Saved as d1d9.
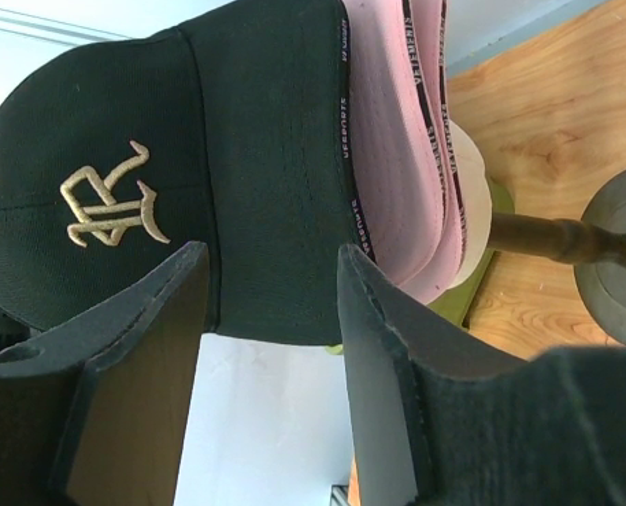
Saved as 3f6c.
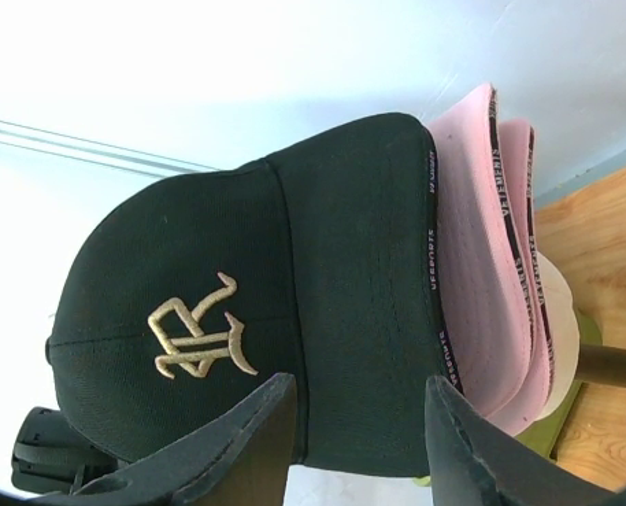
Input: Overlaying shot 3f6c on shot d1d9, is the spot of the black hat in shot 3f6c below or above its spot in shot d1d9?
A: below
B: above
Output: A
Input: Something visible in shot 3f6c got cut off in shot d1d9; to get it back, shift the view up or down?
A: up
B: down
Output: A
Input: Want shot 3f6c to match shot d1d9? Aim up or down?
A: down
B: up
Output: A
